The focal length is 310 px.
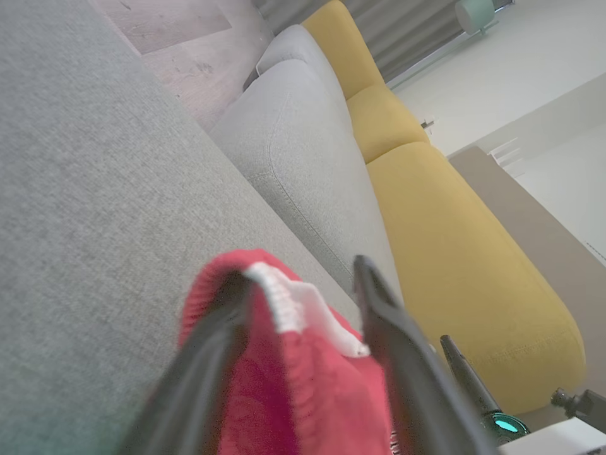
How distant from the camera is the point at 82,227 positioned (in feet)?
0.371

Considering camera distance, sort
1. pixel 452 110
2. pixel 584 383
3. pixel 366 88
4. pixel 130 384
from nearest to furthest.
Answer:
pixel 130 384 < pixel 584 383 < pixel 452 110 < pixel 366 88

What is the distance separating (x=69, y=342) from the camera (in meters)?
0.091

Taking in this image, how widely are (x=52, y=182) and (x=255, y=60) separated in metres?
2.152

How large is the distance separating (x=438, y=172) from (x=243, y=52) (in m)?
1.341

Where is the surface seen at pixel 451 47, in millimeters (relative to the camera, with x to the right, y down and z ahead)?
(1408, -1712, 2960)

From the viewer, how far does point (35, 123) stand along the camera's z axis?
11.8 cm

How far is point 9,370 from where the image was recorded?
7.6 centimetres

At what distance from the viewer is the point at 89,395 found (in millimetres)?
89

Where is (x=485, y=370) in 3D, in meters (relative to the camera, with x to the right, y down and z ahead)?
(0.391, 0.307, 0.640)

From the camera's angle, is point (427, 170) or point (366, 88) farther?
point (366, 88)

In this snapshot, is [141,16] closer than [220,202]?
No

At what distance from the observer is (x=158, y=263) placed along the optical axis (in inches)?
5.31

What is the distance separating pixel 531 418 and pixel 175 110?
99.6 cm

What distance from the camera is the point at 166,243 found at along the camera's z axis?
0.146 meters

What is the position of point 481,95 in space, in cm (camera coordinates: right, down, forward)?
(115.6, -85.2, 200.3)

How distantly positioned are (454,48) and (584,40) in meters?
1.297

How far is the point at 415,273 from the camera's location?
34.87 inches

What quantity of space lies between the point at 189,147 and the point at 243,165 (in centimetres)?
24.9

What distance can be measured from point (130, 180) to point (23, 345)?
0.281 ft

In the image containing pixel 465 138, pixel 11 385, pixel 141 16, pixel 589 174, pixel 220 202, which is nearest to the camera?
pixel 11 385

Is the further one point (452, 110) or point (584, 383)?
point (452, 110)

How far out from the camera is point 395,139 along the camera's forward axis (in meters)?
1.574
